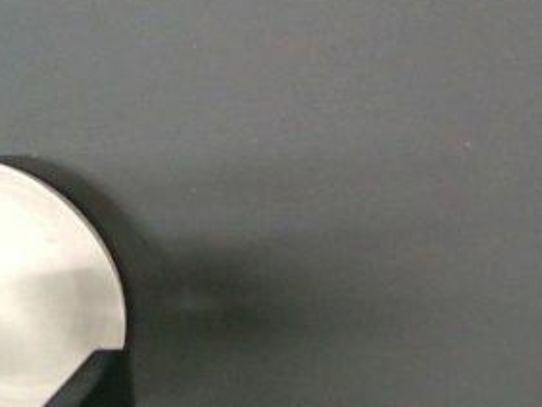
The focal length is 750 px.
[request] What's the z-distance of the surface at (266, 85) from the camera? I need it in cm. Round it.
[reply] 45 cm
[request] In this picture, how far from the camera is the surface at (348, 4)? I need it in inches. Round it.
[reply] 17 in
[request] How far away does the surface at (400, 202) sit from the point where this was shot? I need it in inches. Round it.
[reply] 18 in
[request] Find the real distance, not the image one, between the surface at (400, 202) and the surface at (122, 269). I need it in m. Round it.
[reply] 0.20 m
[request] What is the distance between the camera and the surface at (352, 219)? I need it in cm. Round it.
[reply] 47 cm
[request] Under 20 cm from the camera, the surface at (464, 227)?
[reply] nope
